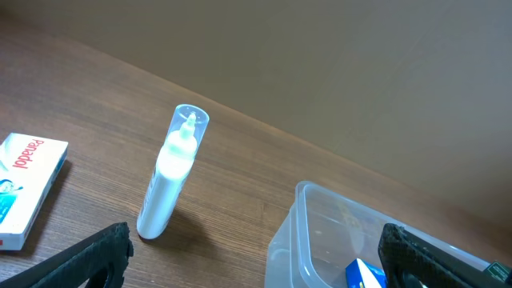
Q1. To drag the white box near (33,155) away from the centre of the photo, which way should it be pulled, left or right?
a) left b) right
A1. a

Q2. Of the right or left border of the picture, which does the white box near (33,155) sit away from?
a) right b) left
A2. a

